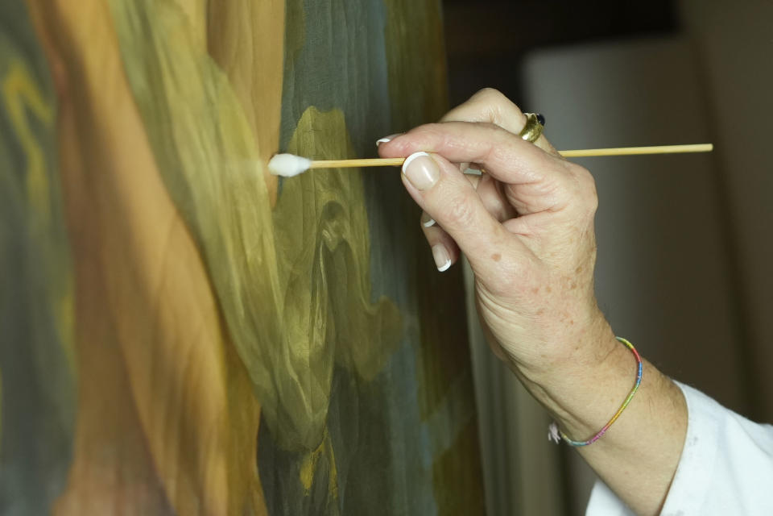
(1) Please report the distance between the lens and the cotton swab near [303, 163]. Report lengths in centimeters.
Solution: 43 cm.
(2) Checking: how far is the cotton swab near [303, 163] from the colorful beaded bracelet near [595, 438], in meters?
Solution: 0.20 m.
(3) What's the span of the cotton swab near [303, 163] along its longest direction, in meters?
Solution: 0.17 m.
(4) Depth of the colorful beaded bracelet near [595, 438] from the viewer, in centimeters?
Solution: 52 cm.
